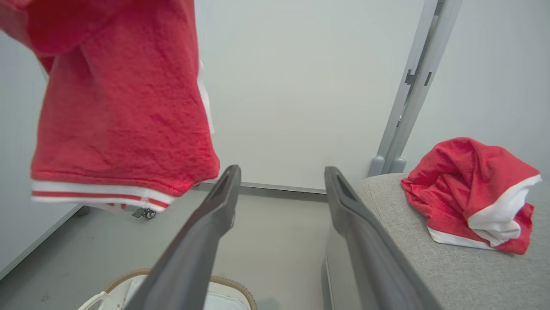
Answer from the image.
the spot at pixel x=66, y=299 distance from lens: 487 millimetres
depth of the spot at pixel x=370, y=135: 648 millimetres
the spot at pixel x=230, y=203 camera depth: 91 millimetres
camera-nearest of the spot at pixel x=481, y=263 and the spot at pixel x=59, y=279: the spot at pixel x=481, y=263
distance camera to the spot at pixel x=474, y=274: 226 millimetres
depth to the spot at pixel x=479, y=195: 238 millimetres
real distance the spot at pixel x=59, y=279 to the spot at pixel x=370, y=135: 963 millimetres
